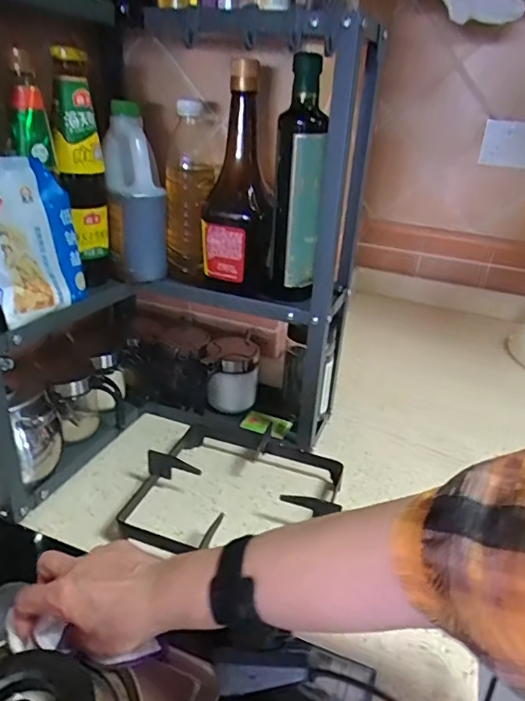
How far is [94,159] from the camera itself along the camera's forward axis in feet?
2.10

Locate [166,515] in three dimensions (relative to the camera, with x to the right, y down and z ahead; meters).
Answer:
(-0.109, 0.188, 0.596)

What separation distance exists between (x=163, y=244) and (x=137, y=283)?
0.212 ft

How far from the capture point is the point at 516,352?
104.2cm

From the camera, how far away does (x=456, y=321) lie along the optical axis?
4.140ft

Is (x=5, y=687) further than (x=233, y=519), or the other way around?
(x=233, y=519)

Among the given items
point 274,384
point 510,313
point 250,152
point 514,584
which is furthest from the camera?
point 510,313

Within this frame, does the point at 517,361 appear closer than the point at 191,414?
No

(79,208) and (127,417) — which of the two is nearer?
(79,208)

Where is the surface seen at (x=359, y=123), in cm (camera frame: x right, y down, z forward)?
(12.0, -28.0, 64.6)

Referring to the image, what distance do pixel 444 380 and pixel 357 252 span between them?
1.581ft

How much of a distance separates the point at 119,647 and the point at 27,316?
0.32m

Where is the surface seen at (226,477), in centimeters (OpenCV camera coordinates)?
(-4.5, 15.9, 65.5)

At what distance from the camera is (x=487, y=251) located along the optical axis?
121.7cm

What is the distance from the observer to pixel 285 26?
53.1 centimetres

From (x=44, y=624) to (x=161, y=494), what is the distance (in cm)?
21.3

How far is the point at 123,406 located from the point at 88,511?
5.91 inches

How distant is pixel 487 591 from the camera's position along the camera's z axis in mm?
248

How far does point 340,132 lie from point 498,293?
0.83 meters

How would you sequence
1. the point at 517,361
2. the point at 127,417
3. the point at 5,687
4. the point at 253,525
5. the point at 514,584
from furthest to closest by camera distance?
1. the point at 517,361
2. the point at 127,417
3. the point at 253,525
4. the point at 5,687
5. the point at 514,584

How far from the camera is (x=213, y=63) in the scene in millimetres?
680

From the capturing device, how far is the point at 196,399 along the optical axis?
781 mm

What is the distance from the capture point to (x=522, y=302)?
1221 millimetres
